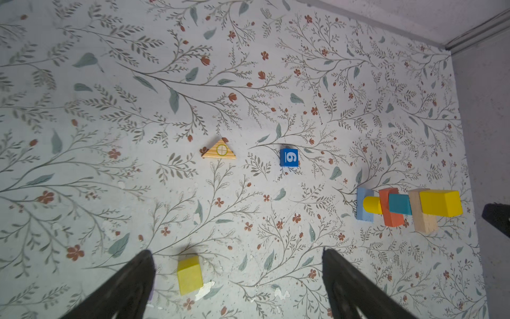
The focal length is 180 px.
Input: Would moving the gripper to the right take it away from the tan triangle at (220,151)?
Output: yes
Input: Tell me whether the tan triangle at (220,151) is left or right of the blue cube at (399,200) in the image.
Output: left
Input: Is 40 centimetres of forward travel too little to carry the fingertips to the point where they line up with the tan triangle at (220,151)?
Output: no
Input: The tan triangle at (220,151) doesn't move. Which direction in the frame, up or down, does the blue cube at (399,200) have to travel to reach it?
Output: up
